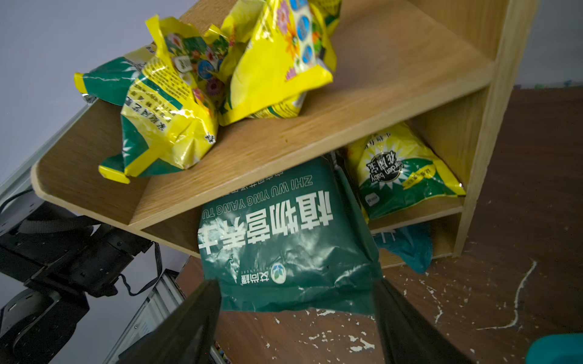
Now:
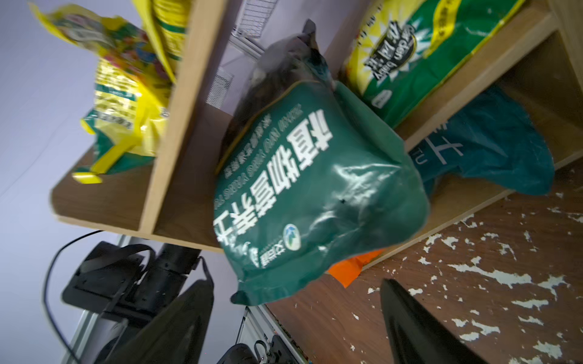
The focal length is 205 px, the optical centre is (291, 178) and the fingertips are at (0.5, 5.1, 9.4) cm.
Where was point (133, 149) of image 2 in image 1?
[164, 156]
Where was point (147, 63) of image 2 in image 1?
[202, 78]
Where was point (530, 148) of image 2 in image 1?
[425, 246]
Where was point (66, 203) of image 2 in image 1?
[55, 180]
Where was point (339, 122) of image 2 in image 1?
[340, 211]
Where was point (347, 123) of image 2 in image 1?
[345, 215]
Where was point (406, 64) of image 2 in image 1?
[391, 182]
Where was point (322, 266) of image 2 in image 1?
[296, 301]
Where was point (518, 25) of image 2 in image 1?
[449, 201]
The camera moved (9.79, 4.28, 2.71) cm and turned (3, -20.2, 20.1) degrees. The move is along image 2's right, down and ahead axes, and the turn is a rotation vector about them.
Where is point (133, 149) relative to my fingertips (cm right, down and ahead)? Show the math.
Same point in image 1: (164, 156)
Lens distortion: small
With the camera's turn undone = (164, 156) rotated by (-3, 20.2, -20.1) degrees = (250, 196)
Parallax in x = 250 - 133 = 117 px
Pixels from centre = 250 - 291 = -41 px
Depth = (focal length * move right - pixels from centre * move ahead) / parallax = (205 * 9.79 - (-41) * 2.71) / 117 = (2006.95 - (-111.11)) / 117 = 2118.06 / 117 = 18.1 cm
Right of the camera: about -14.1 cm
Down from the camera: about -2.4 cm
From the fingertips = (right, down, depth) - fingertips = (-14.1, -2.4, 18.1) - (0.5, 5.1, 9.4) = (-14.6, -7.5, 8.7) cm
Between the fingers? no
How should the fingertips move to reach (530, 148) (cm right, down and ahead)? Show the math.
Same point in image 1: (425, 246)
Lens distortion: small
With the camera's turn undone = (425, 246) rotated by (-3, 20.2, -20.1) degrees = (599, 200)
Parallax in x = 599 - 530 = 69 px
Pixels from centre = 599 - 291 = 308 px
Depth = (focal length * move right - pixels from centre * move ahead) / parallax = (205 * 9.79 - 308 * 2.71) / 69 = (2006.95 - 834.68) / 69 = 1172.27 / 69 = 17.0 cm
Right of the camera: about 20.0 cm
Down from the camera: about -2.3 cm
From the fingertips = (right, down, depth) - fingertips = (20.0, -2.3, 17.0) - (0.5, 5.1, 9.4) = (19.5, -7.4, 7.6) cm
Between the fingers? no
